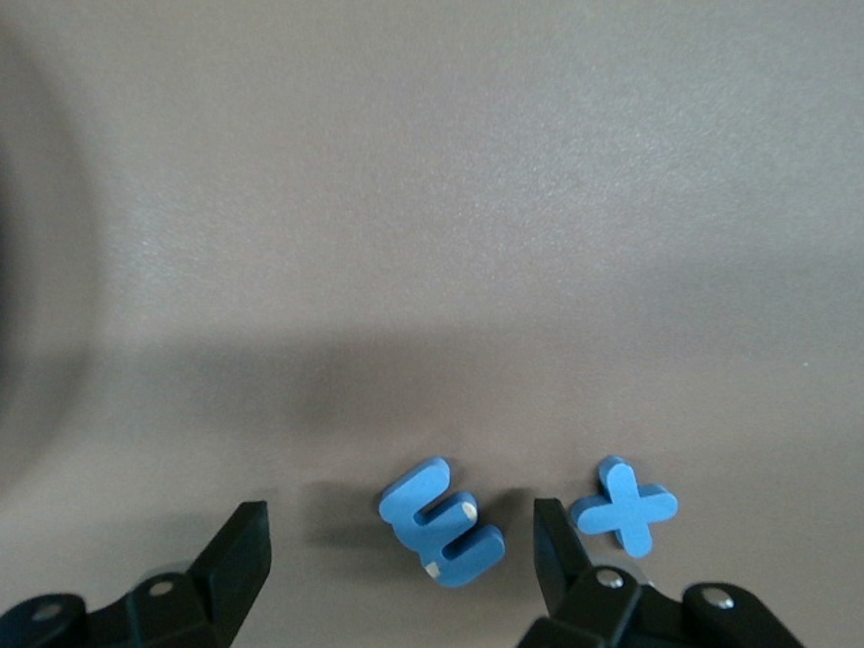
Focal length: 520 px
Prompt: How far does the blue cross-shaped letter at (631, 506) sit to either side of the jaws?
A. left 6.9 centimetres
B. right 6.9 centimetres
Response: B

